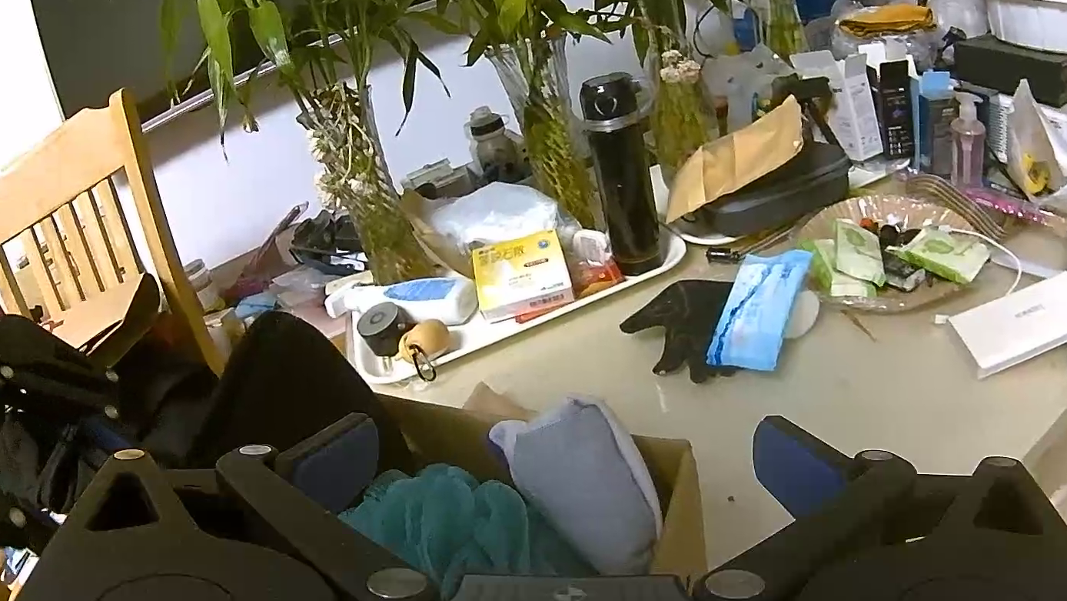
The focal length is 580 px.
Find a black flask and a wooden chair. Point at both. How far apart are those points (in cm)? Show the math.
Black flask: at (624, 178), depth ≈ 64.9 cm
Wooden chair: at (77, 208), depth ≈ 64.6 cm
Difference in the image plane ≈ 82.6 cm
Depth difference = 64.9 - 64.6 = 0.3 cm
Distance = √(difference in the image plane² + depth difference²) = √(82.6² + 0.3²) = 82.6 cm
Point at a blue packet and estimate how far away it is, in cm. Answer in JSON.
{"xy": [757, 312], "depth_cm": 51.0}
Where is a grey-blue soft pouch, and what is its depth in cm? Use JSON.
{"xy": [592, 485], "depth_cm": 22.0}
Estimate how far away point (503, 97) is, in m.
1.21
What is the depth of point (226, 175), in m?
1.09
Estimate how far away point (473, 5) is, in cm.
64.9
